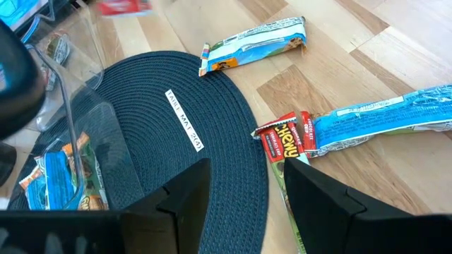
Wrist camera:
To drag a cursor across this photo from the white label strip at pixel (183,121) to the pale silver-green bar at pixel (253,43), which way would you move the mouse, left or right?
right
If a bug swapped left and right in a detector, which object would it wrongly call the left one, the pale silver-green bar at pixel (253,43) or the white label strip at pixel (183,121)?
the pale silver-green bar
